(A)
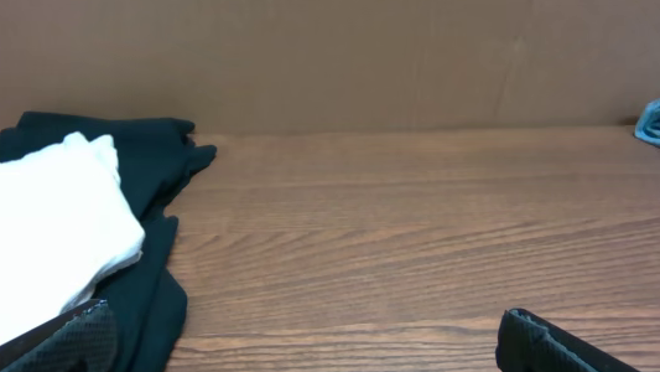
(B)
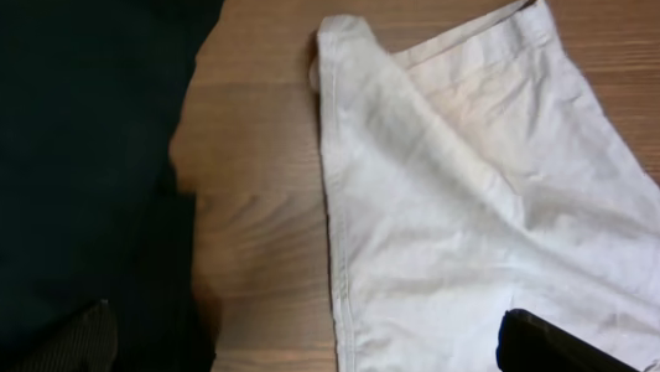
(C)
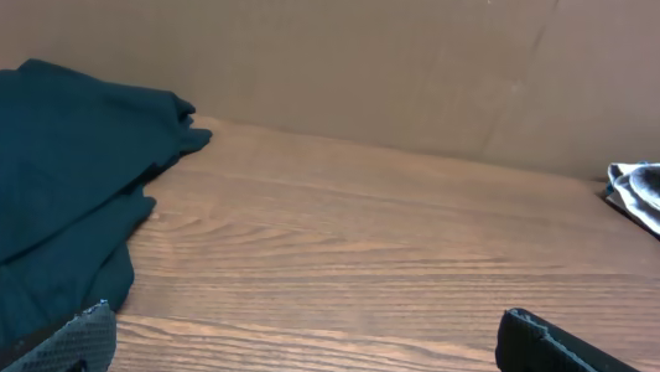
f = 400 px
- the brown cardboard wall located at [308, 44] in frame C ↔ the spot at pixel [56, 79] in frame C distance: 32.6 centimetres
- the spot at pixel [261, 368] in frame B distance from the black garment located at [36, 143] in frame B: 24.0 centimetres
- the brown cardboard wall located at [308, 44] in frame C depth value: 54.4 centimetres
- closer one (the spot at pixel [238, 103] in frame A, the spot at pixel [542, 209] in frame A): the spot at pixel [542, 209] in frame A
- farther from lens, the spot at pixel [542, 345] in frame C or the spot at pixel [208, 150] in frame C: the spot at pixel [208, 150] in frame C
